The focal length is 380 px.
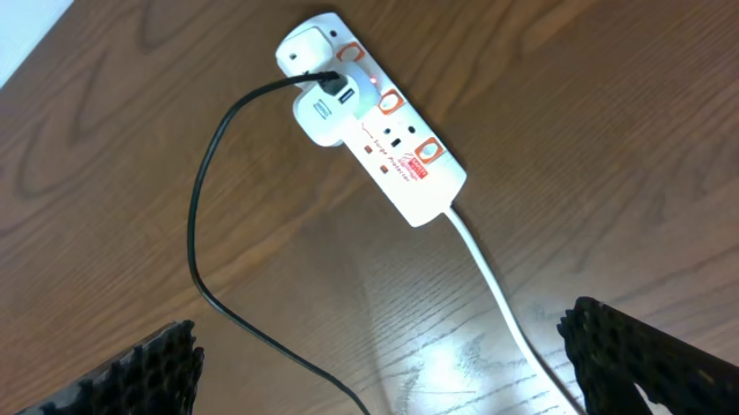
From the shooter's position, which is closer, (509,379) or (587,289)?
(587,289)

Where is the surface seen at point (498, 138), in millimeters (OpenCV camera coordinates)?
(117, -59, 332)

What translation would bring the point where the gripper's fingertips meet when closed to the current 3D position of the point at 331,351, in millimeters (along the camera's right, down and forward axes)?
(-35, 114, 288)

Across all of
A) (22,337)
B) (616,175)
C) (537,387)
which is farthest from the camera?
(22,337)

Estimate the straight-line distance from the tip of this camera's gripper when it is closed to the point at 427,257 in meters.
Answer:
0.27

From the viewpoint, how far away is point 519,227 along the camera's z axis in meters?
0.34

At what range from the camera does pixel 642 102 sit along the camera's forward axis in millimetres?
306

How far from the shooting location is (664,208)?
31.1 centimetres

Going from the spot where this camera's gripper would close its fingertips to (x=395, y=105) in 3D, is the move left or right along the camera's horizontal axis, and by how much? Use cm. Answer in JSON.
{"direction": "right", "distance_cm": 2.6}

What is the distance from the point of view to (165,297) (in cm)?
41.8

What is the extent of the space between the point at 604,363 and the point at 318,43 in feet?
1.02

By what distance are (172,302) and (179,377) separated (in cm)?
38.0

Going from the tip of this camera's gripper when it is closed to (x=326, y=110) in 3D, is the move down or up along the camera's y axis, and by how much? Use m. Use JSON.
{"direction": "up", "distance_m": 0.112}

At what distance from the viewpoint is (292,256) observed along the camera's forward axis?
14.97 inches

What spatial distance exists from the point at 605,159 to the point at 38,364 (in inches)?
26.72

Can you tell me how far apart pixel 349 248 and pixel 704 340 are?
316 millimetres

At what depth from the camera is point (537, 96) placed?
32.2cm

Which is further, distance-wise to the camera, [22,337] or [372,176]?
[22,337]

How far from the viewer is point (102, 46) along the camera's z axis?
0.40 metres

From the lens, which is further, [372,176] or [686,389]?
[372,176]

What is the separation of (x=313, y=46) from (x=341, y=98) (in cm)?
6.4

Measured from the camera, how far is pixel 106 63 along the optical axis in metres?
0.40

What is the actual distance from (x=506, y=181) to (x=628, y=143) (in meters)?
0.10

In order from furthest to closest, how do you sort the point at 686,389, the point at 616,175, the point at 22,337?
the point at 22,337
the point at 616,175
the point at 686,389

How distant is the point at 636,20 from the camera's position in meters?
0.30

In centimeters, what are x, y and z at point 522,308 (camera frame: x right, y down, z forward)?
(14.3, 9.4, 34.1)

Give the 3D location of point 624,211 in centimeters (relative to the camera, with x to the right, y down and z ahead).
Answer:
(22.0, 0.5, 31.7)
